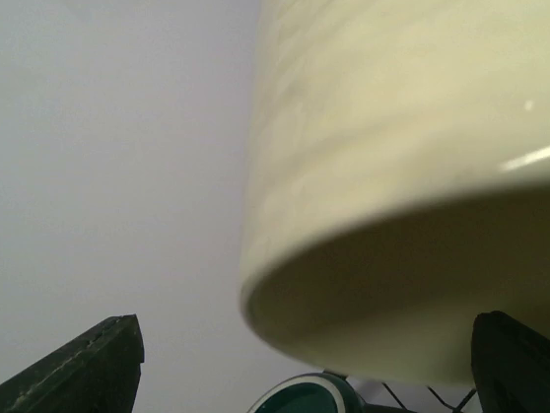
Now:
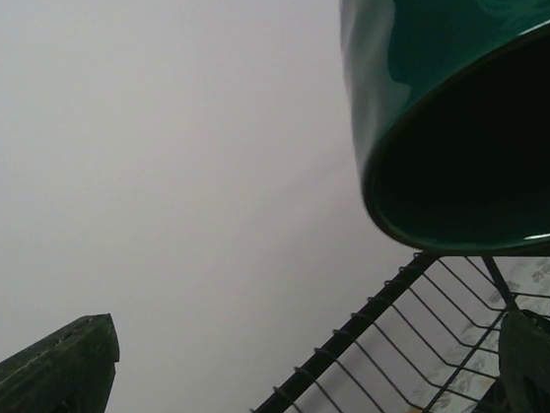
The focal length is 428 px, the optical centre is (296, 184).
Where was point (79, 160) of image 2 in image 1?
[103, 179]
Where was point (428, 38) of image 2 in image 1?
moved
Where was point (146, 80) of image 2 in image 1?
[162, 96]
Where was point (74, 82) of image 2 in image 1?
[94, 105]
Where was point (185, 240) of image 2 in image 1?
[209, 251]
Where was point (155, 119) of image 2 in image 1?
[173, 134]
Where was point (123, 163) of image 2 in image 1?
[145, 178]
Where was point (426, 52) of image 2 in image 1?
moved
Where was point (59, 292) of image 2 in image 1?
[92, 305]
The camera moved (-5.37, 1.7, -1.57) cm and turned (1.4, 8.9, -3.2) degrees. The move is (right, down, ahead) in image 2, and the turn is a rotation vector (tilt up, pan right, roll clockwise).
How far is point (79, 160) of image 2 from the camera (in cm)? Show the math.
In image 1: (103, 179)
Lens distortion: small
With the camera's turn undone = (103, 179) rotated by (-1.4, -8.9, 3.2) degrees = (17, 176)
Shift in x = 17 - 79 = -62 px
Pixels from centre = 17 - 296 = -279 px
Depth = (focal length × move right - pixels from centre × move ahead) / shift = (428 × (-5.37) - (-279) × (-1.57)) / (-62) = (-2298.36 - 438.03) / (-62) = -2736.39 / (-62) = 44.1 cm
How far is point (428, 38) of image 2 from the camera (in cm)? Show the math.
In image 1: it moved, so can't triangulate
Depth ≈ 8.8 cm
